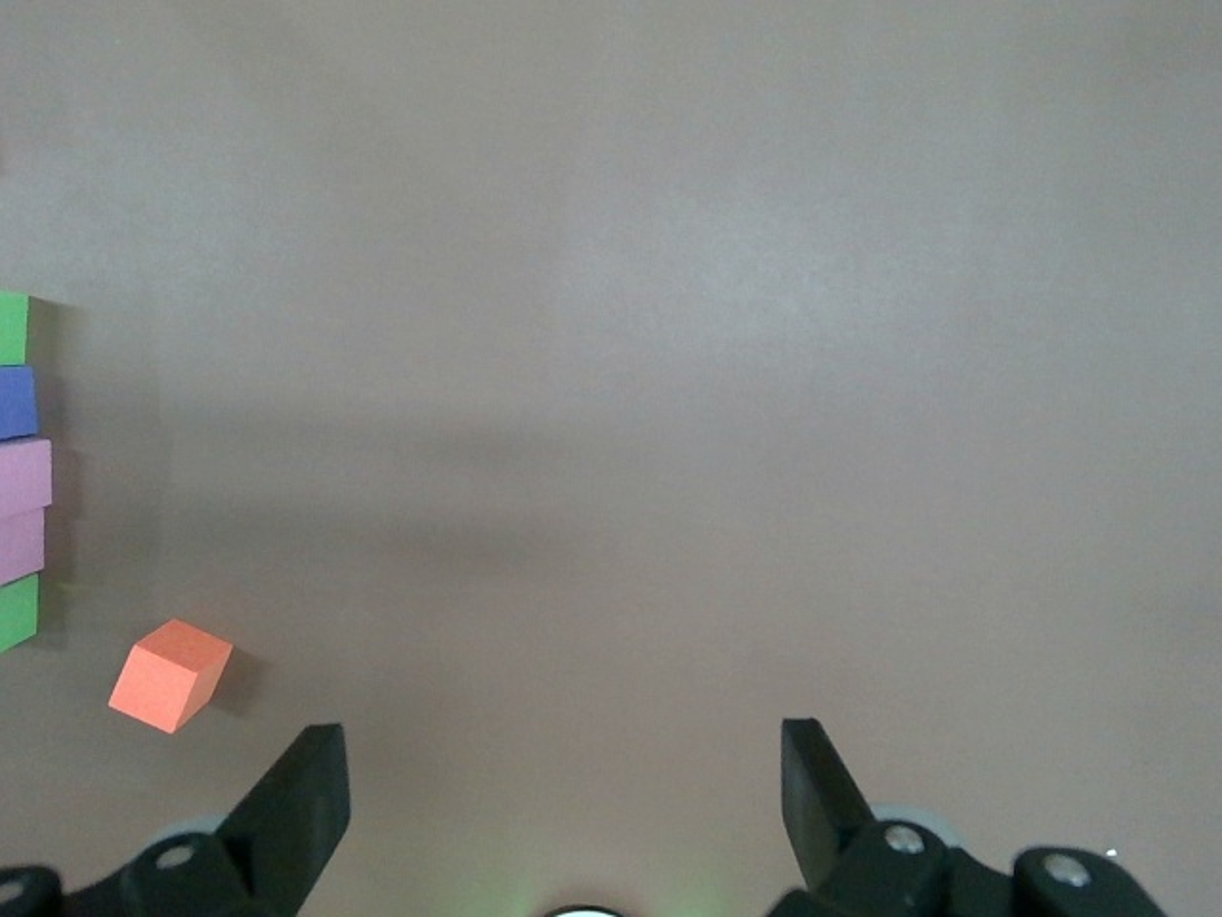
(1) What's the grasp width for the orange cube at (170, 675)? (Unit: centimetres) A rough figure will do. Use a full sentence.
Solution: Side to side, the width of the orange cube at (170, 675) is about 8 centimetres.
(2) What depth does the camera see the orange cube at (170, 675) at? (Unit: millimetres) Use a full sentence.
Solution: Looking through the camera, the orange cube at (170, 675) is about 630 millimetres away.
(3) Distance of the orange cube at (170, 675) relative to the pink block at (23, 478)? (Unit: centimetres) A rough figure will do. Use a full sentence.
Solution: From the pink block at (23, 478) to the orange cube at (170, 675) it is 21 centimetres.
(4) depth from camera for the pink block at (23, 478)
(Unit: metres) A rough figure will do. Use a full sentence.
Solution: Seen from the camera, the pink block at (23, 478) lies at a depth of 0.63 metres.
